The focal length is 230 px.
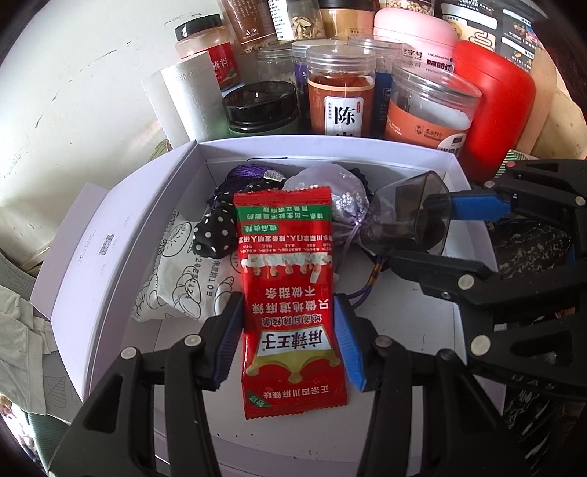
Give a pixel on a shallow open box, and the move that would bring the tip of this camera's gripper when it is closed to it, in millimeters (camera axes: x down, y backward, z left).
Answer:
(422, 161), offset (-96, -21, -104)

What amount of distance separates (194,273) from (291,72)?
9.72 inches

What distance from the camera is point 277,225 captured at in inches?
4.55

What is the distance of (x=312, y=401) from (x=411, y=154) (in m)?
0.182

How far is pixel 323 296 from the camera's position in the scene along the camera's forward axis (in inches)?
4.54

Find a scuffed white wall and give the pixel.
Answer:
(92, 73)

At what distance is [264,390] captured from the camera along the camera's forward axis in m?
0.102

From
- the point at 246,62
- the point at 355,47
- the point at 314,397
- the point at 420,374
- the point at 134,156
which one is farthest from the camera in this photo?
the point at 134,156

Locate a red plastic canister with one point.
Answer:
(495, 109)

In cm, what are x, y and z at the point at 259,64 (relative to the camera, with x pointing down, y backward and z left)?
(-22.4, -22.6, 4.1)

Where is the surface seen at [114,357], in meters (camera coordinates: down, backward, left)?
(0.077, -0.097, 0.114)

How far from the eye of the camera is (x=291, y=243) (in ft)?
0.379

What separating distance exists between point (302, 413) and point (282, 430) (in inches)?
0.71

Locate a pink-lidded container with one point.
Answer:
[414, 33]

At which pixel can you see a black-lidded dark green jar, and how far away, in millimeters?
(260, 108), 174 millimeters

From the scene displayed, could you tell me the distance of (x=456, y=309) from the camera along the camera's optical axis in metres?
0.127

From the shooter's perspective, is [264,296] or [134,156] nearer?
[264,296]

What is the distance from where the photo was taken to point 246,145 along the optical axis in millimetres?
177

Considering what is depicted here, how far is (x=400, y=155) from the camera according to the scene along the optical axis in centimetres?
15.3

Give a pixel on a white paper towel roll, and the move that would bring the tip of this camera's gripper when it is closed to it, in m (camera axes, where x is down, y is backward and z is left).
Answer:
(183, 99), offset (-0.167, -0.038, 0.103)

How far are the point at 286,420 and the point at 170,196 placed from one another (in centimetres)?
18.0

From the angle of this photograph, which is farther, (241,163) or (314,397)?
(241,163)

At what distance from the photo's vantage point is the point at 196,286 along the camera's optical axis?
0.386 ft
